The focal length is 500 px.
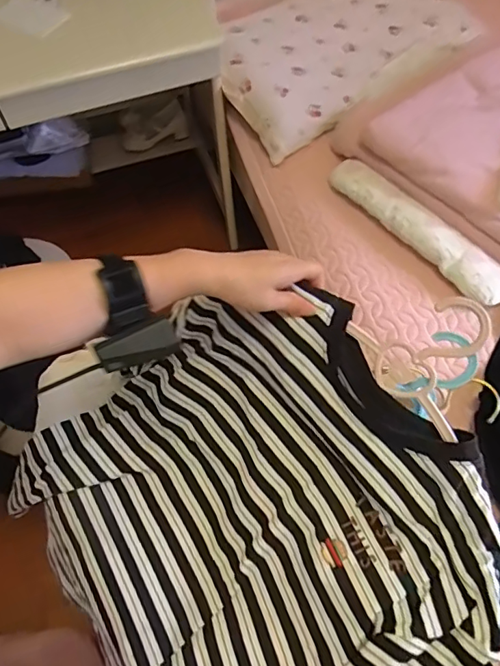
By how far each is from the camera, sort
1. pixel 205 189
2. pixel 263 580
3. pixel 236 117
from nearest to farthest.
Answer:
pixel 263 580
pixel 236 117
pixel 205 189

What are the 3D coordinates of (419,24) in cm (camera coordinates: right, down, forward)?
(41.7, -76.7, 125.2)

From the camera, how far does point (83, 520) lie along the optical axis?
0.553 metres

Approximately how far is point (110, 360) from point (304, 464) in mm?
231

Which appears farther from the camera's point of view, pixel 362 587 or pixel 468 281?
pixel 468 281

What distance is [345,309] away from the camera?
48.7 cm

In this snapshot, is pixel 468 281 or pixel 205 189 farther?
pixel 205 189

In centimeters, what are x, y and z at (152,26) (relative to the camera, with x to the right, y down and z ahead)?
(-22.7, -70.8, 111.0)

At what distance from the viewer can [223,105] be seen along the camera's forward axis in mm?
1188

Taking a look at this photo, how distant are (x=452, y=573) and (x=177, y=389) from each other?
32.0 cm

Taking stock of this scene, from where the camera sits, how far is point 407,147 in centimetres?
98.6

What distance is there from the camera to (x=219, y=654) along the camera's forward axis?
49.5 cm

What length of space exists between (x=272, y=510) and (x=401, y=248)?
0.672 metres

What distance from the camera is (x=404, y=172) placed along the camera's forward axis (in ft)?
3.265

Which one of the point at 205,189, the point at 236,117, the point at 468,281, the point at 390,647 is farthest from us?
the point at 205,189

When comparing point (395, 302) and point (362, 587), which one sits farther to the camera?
point (395, 302)

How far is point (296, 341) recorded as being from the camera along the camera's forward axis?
19.09 inches

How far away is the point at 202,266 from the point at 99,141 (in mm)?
1252

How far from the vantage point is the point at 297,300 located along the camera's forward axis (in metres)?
0.480

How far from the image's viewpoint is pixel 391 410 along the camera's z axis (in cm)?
47.7

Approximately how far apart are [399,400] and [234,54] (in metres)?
0.997

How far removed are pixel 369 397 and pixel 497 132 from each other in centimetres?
79.8

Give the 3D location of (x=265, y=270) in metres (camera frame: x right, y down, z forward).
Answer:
(0.012, -0.057, 0.451)
